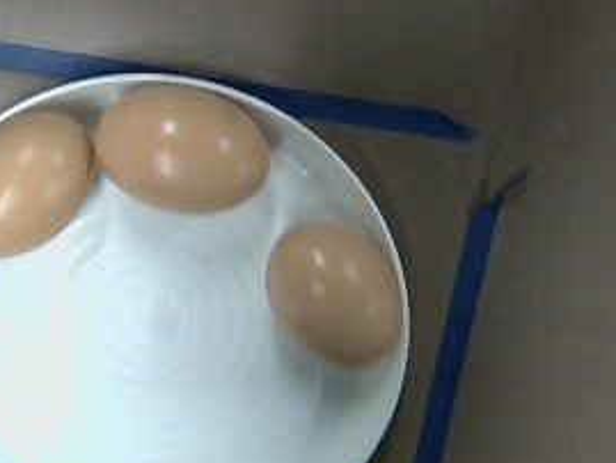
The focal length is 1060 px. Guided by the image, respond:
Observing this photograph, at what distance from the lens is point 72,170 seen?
0.37m

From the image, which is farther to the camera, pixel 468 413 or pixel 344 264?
pixel 468 413

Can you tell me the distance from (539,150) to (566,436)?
115mm

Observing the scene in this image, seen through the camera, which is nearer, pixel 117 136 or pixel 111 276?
pixel 117 136

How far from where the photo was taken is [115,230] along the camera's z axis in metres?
0.40

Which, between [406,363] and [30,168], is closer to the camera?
[30,168]

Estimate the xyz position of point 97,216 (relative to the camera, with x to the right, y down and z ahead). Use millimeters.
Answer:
(-80, -6, 396)

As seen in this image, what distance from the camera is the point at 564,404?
0.43 m

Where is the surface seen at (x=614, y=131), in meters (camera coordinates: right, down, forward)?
(0.113, -0.037, 0.402)

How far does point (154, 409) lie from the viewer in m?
0.42

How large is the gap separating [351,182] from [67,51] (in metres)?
0.12

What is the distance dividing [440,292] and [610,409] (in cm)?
8.2

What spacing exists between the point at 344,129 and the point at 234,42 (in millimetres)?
52

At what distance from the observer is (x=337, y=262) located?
37.6 centimetres

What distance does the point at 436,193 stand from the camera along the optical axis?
0.41 meters

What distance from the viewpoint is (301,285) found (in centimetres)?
37.9

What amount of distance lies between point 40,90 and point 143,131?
0.06 m

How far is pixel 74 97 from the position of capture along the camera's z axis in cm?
37.3

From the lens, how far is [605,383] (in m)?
0.43

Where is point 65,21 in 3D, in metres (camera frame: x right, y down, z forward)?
(-0.090, -0.078, 0.383)

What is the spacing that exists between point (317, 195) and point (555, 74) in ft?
0.32
